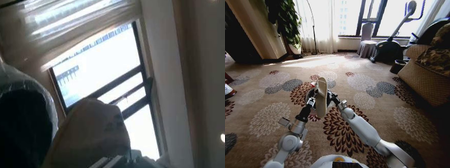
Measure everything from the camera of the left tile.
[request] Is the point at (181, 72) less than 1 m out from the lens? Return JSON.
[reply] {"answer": false}
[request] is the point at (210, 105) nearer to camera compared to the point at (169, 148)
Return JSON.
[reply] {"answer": true}
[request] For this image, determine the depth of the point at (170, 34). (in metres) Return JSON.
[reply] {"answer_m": 2.54}
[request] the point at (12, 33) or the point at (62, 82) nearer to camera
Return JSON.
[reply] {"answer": "point at (12, 33)"}
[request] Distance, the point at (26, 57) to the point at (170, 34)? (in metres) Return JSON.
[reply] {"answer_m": 2.15}
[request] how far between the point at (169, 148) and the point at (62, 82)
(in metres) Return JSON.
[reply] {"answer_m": 2.55}
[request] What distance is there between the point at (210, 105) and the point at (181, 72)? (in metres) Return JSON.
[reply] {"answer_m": 0.57}
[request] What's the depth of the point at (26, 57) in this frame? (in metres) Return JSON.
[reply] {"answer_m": 2.49}
